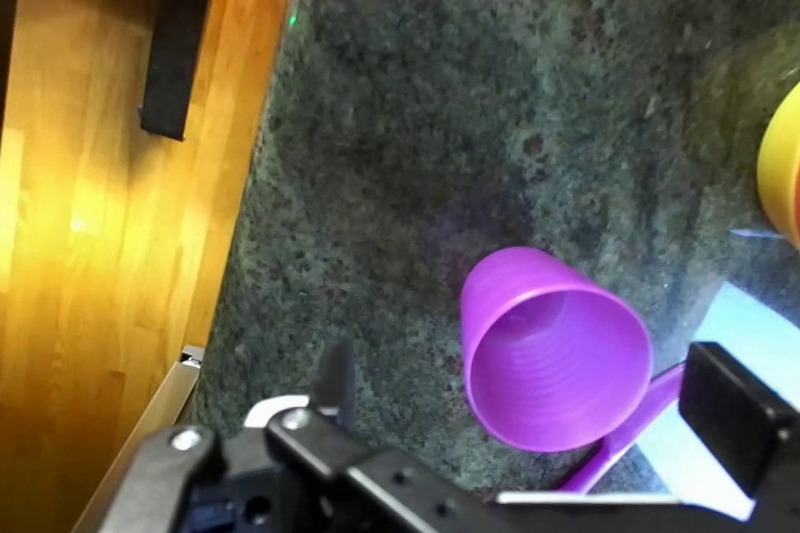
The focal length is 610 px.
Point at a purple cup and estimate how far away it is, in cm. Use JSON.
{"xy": [557, 356], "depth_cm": 30.8}
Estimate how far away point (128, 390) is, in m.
1.385
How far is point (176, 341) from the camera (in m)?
1.343
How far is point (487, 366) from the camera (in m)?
0.299
